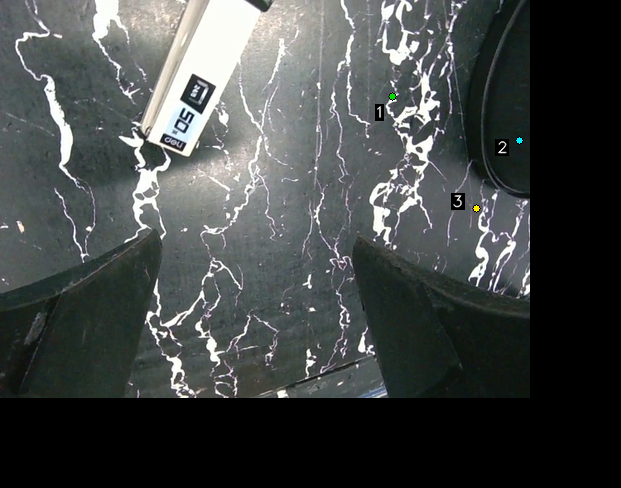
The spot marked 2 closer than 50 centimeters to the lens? yes
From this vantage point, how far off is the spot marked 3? roughly 32.5 centimeters
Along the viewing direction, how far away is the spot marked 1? roughly 24.1 centimeters
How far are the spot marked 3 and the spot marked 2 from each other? roughly 9.1 centimeters
